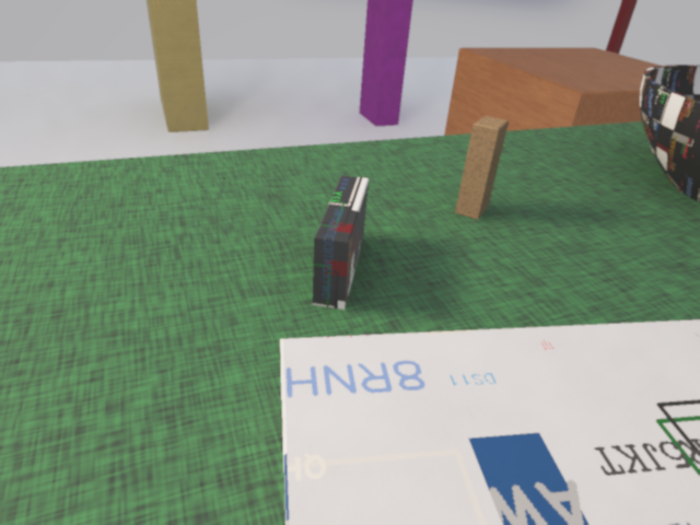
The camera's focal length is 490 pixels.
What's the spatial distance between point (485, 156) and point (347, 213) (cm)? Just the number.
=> 11
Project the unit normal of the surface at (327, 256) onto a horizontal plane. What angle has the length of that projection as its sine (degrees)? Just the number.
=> 90
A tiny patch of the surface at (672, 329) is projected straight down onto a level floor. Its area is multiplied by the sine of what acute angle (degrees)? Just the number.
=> 90
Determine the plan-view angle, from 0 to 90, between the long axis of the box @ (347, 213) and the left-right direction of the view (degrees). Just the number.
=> 81
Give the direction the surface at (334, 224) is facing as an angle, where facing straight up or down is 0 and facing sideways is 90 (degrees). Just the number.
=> 0
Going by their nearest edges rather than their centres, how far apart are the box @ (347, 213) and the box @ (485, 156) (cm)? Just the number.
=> 7
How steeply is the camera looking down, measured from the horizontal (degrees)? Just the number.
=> 33
